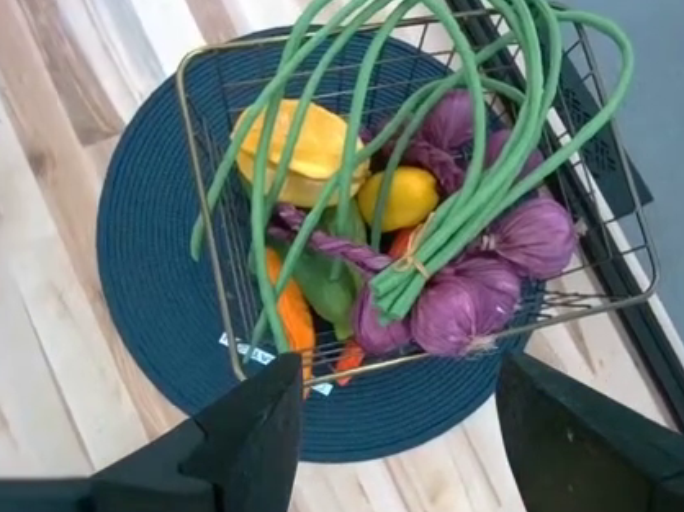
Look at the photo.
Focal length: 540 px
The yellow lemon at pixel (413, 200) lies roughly 31 centimeters from the fingertips.
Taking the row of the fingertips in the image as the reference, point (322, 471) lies below it.
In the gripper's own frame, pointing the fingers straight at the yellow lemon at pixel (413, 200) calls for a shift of 4 centimeters right and 3 centimeters down.
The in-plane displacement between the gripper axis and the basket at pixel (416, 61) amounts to 5 centimeters right and 7 centimeters up.
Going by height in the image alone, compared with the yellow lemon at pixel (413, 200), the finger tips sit lower.
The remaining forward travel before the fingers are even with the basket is 43 centimeters.
